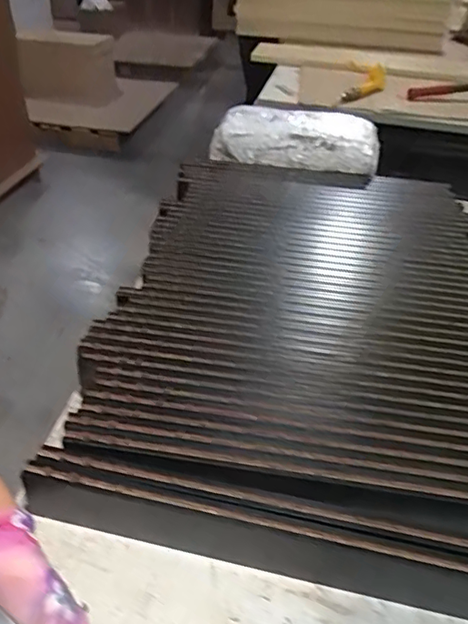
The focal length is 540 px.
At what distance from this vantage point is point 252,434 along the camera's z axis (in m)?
0.43

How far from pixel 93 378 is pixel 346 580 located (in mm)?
257

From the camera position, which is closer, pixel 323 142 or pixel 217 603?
pixel 217 603

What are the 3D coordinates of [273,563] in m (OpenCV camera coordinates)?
(0.029, 0.182, 0.371)

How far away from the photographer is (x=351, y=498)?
0.38m

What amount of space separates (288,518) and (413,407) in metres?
0.17

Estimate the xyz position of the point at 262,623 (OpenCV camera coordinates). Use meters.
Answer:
(0.020, 0.214, 0.348)

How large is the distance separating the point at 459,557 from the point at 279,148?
0.68 m

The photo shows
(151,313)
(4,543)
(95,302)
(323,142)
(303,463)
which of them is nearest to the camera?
(4,543)

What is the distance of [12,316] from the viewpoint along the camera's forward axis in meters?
2.31

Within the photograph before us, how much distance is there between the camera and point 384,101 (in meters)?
1.71

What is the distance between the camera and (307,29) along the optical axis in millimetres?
2462

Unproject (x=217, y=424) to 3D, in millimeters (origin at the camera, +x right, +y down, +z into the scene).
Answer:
(-14, 92, 429)

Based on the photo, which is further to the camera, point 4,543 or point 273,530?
point 273,530

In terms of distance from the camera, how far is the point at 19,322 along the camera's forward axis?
7.554 ft

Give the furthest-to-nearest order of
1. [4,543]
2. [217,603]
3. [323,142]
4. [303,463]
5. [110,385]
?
[323,142] > [110,385] > [303,463] > [217,603] > [4,543]

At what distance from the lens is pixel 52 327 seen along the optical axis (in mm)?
2307

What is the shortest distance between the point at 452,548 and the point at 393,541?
3.8 centimetres

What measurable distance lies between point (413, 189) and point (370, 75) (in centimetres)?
85.0

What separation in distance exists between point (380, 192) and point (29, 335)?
1813mm

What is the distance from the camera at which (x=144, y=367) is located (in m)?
0.47

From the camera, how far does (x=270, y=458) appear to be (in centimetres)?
40.5

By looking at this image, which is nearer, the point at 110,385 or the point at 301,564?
the point at 301,564
